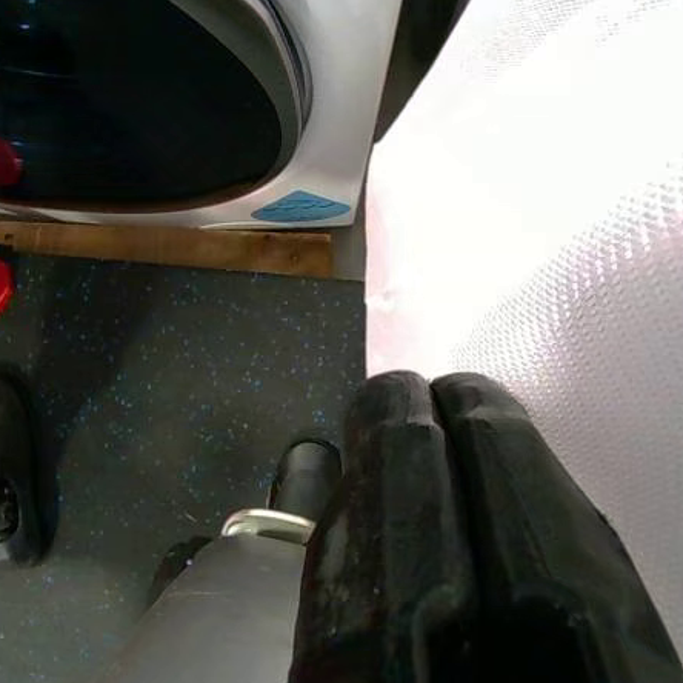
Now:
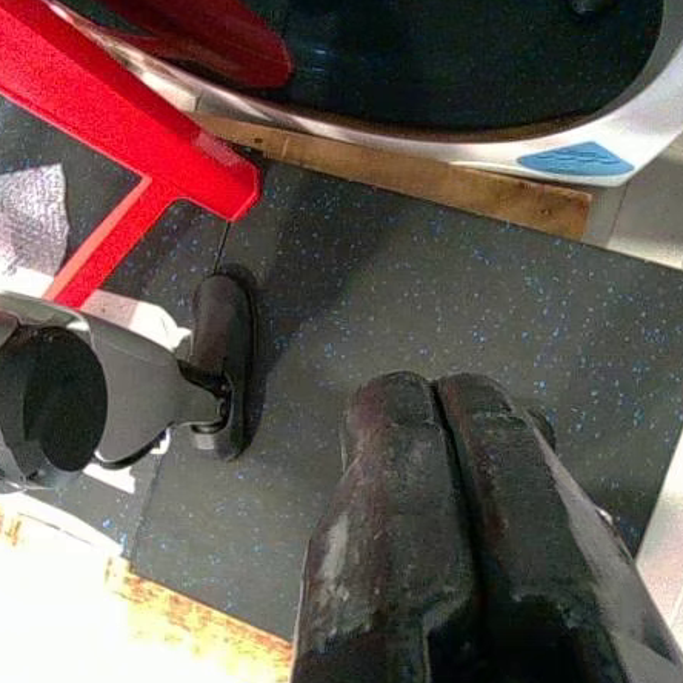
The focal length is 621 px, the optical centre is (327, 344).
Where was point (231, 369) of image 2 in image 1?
[13, 470]
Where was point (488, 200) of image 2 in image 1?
[240, 256]
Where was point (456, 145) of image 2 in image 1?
[191, 212]
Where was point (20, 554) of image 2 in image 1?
out of view
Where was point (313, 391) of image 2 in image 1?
[106, 471]
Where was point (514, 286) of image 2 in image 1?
[274, 329]
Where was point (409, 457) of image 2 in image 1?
on the gripper
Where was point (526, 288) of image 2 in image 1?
[285, 328]
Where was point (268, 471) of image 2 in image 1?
[77, 565]
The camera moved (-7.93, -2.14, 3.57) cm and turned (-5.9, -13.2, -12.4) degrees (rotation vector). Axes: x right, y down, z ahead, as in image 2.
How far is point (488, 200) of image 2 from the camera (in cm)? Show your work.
In image 1: (240, 256)
Lens distortion: small
Without the rotation = (240, 256) rotated by (5.9, 13.2, 12.4) degrees = (411, 189)
Parallax in x = 411 - 488 = -77 px
Pixels from centre = 411 - 327 = 84 px
Depth = (focal length × move right - pixels from centre × move ahead) / parallax = (621 × (-7.93) - 84 × 3.57) / (-77) = (-4924.53 - 299.88) / (-77) = -5224.41 / (-77) = 67.8 cm
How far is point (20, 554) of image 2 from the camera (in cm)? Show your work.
In image 1: out of view, so can't triangulate
Depth by eye ≈ 80.5 cm
